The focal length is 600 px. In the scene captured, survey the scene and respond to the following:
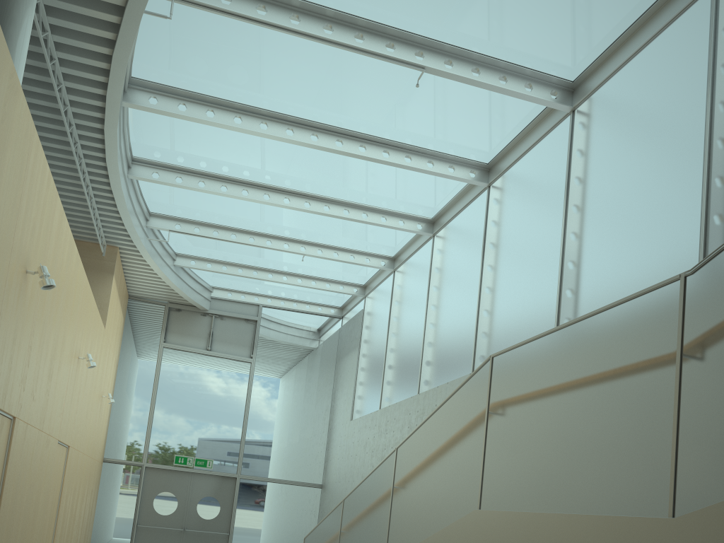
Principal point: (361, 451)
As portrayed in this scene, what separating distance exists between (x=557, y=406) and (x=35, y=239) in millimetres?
4315

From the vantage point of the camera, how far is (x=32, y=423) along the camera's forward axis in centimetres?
569

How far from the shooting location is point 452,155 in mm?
7575

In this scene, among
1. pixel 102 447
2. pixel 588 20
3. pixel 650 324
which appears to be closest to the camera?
pixel 650 324

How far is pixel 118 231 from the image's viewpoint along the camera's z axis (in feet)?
30.7

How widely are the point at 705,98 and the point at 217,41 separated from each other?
4384 mm

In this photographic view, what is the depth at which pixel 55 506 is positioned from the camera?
774 cm

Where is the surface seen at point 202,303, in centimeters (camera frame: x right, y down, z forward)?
(-346, -320, 1302)

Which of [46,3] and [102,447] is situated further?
[102,447]

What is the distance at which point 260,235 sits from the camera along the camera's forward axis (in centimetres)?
1033

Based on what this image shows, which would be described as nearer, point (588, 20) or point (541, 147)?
point (588, 20)

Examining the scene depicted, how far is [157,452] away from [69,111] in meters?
7.58

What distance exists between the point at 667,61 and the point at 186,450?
10.7 m

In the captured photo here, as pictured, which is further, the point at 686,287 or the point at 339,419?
the point at 339,419

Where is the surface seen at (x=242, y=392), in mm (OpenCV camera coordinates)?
(-2669, -1312, 13456)

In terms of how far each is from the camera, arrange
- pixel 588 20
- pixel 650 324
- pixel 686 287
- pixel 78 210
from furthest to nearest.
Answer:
pixel 78 210, pixel 588 20, pixel 650 324, pixel 686 287

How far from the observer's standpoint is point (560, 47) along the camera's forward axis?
5.67 meters

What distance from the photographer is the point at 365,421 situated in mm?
11384

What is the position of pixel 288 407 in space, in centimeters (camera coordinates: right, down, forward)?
(-169, -100, 1376)

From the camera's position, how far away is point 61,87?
5814mm

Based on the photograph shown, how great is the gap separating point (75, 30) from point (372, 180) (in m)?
4.08

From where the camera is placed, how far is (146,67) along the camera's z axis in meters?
6.22

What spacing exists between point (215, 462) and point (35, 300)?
817 cm
